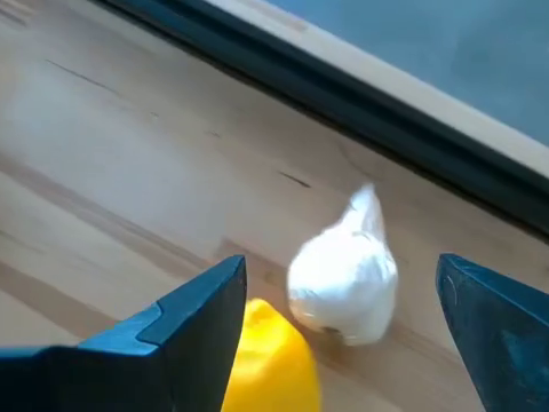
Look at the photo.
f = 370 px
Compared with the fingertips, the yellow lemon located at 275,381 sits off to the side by 0.023 meters left.
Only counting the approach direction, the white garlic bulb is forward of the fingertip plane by 0.018 meters.
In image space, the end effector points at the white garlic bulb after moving down.
